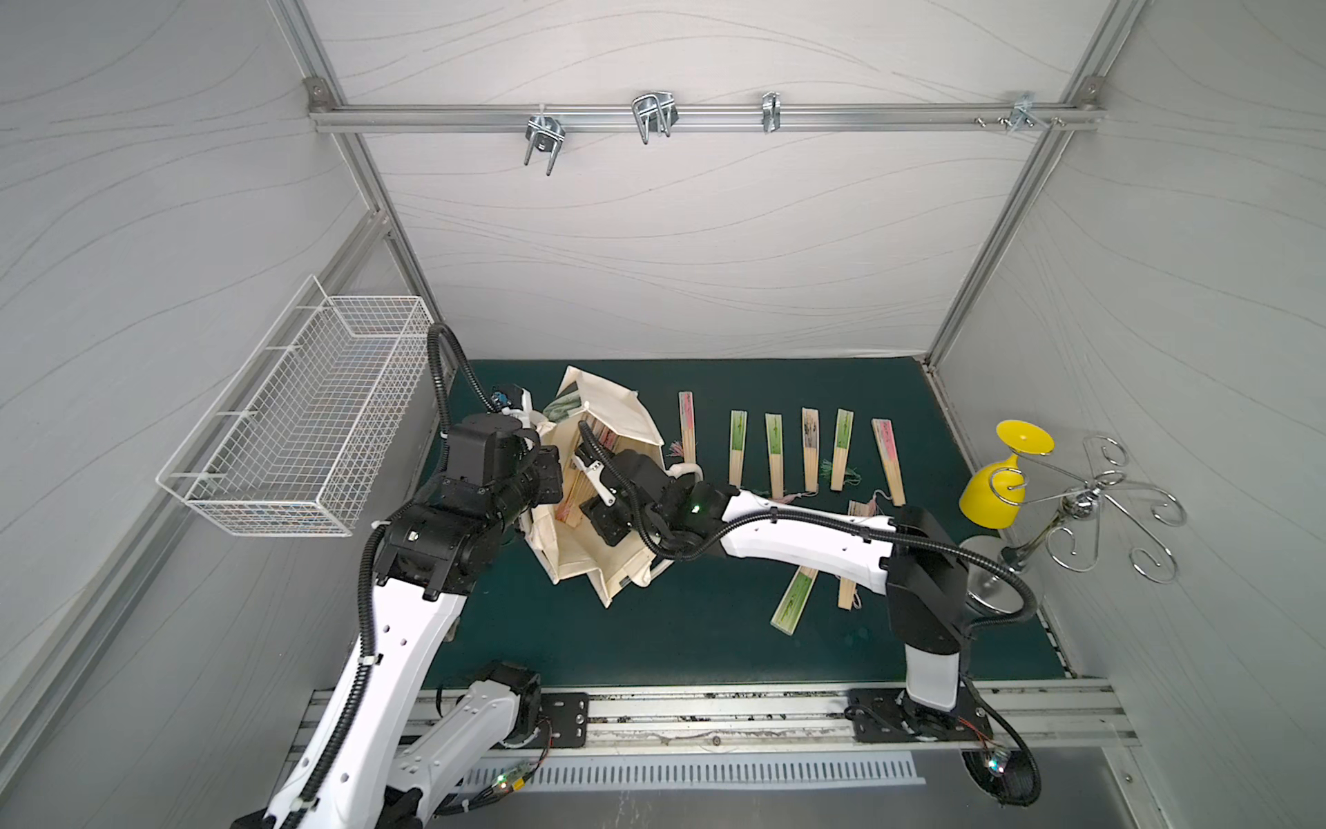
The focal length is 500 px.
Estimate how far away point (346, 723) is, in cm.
37.4
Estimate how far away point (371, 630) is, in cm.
40.3
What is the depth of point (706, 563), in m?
0.590
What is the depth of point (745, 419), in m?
1.122
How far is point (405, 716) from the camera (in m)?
0.410
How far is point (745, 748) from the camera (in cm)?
73.7
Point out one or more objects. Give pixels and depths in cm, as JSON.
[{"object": "bamboo folding fan held", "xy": [737, 419], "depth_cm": 112.4}, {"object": "white wire basket", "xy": [362, 363], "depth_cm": 79.2}, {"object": "yellow plastic wine glass", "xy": [992, 495], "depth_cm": 68.7}]
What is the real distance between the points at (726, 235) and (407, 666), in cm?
87.7
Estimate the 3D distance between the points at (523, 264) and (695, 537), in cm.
73.5
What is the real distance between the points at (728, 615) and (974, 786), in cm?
40.2
